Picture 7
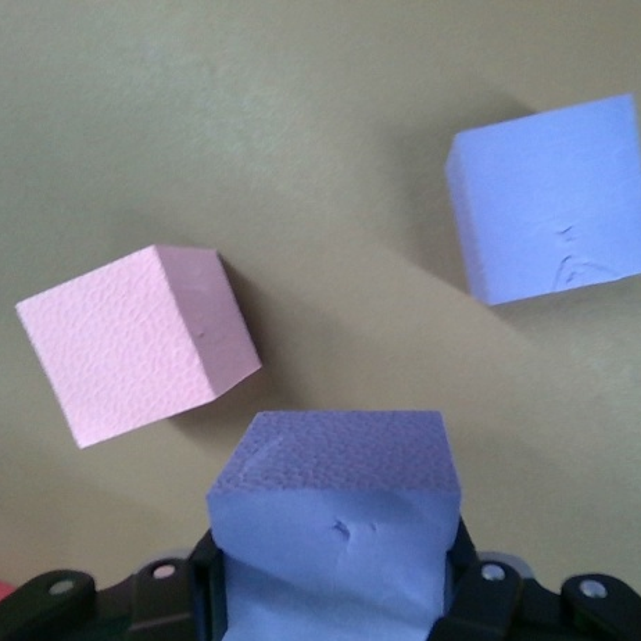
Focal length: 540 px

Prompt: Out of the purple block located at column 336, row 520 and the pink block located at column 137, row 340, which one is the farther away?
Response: When the purple block located at column 336, row 520 and the pink block located at column 137, row 340 are compared by camera distance, the farther is the pink block.

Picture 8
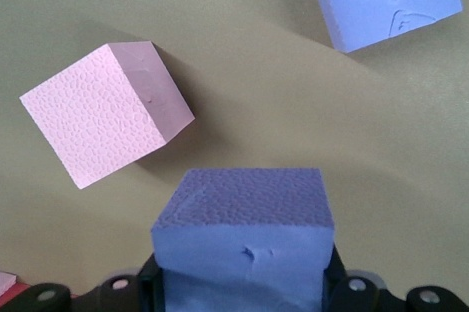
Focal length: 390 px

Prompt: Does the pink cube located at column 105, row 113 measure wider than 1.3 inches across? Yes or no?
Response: yes

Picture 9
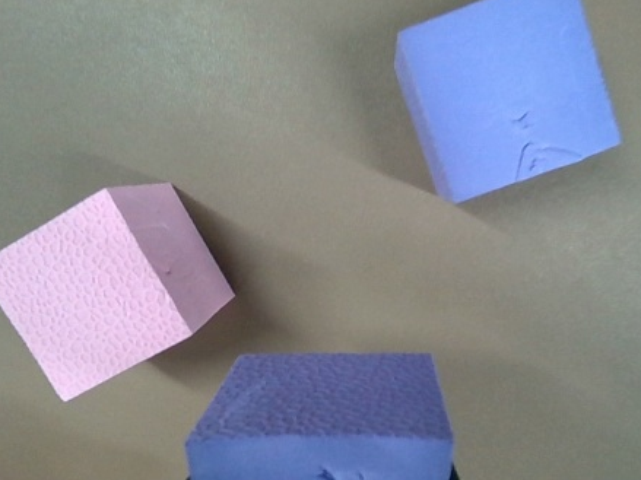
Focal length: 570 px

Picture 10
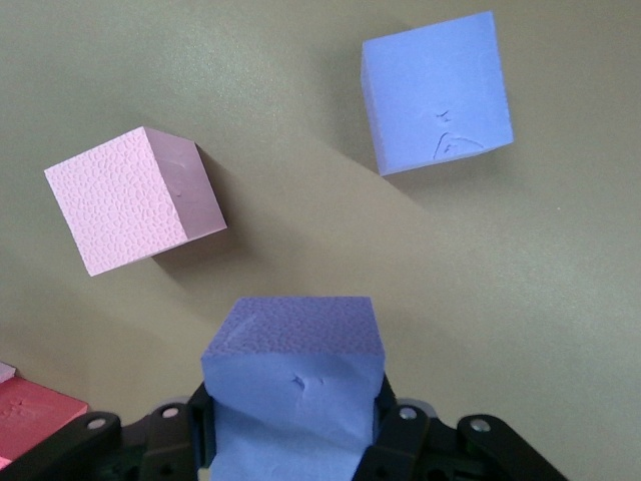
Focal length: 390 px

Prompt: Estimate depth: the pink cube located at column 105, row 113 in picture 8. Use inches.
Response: By my estimate, the pink cube located at column 105, row 113 in picture 8 is 8.1 inches from the camera.

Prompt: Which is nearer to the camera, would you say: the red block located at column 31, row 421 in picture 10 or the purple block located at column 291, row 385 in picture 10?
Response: Between the purple block located at column 291, row 385 in picture 10 and the red block located at column 31, row 421 in picture 10, the nearer to the camera turns out to be the purple block.

